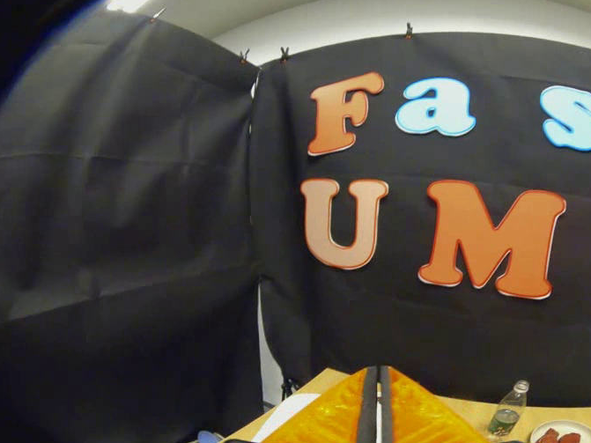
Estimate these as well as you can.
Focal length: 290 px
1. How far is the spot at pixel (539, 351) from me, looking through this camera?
Estimated at 0.434 meters.
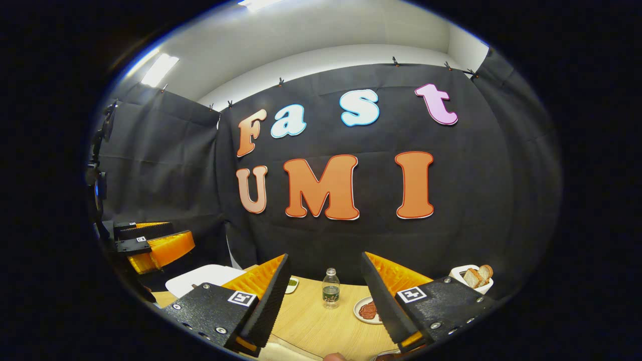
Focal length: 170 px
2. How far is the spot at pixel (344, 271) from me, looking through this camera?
Estimated at 0.636 meters.
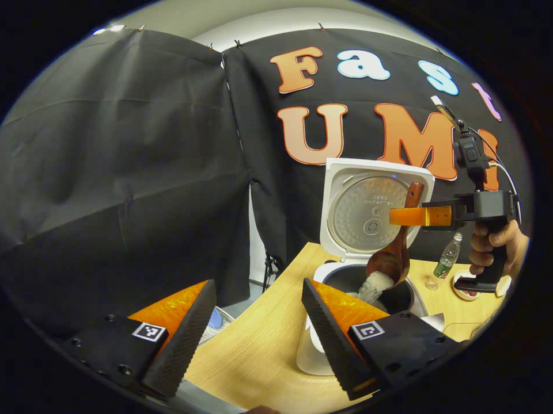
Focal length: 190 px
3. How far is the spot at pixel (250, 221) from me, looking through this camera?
Estimated at 1.089 meters.
